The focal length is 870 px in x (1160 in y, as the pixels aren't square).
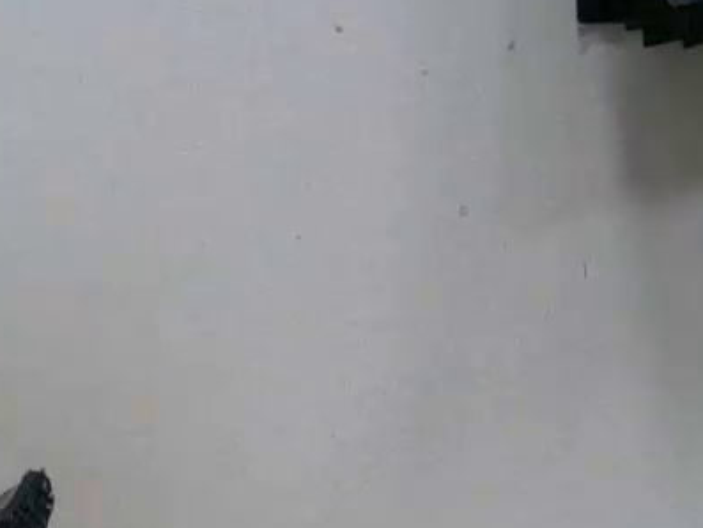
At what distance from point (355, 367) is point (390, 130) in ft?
0.401

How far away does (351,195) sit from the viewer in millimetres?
578

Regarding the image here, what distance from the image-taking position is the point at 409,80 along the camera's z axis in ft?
1.852

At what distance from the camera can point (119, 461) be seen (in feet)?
2.042

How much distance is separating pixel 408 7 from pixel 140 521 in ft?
1.088

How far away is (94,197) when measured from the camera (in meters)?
0.593

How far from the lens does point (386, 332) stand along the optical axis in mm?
590

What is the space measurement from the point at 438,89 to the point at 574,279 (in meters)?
0.128

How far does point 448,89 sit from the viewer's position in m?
0.563

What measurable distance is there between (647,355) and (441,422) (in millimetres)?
140

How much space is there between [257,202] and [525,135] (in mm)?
176

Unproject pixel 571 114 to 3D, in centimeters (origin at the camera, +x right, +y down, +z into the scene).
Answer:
(13.7, -6.8, 55.9)

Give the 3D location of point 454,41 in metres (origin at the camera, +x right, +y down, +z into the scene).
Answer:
(0.063, -0.102, 0.558)

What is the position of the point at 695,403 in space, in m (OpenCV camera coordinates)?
(0.230, 0.071, 0.581)

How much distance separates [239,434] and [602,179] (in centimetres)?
27.7

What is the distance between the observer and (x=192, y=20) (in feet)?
1.871

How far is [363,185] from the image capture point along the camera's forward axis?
22.69 inches

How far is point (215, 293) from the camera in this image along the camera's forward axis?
59.6 cm
